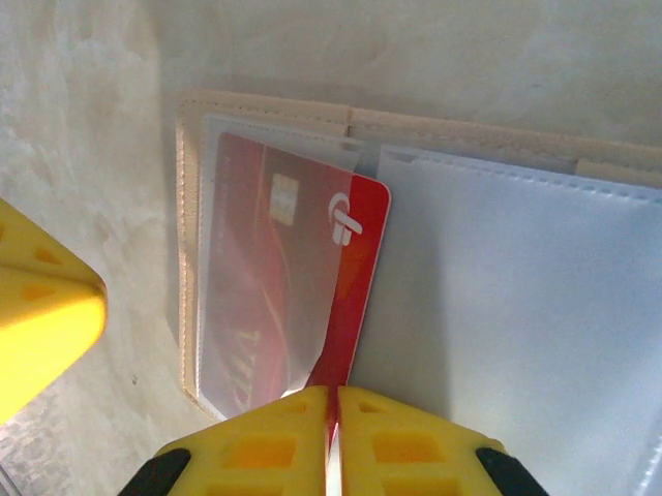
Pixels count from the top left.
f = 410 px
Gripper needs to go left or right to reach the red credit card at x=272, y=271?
left
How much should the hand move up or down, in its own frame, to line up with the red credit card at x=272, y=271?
up 0.023 metres
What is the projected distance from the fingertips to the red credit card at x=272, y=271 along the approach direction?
0.023 metres
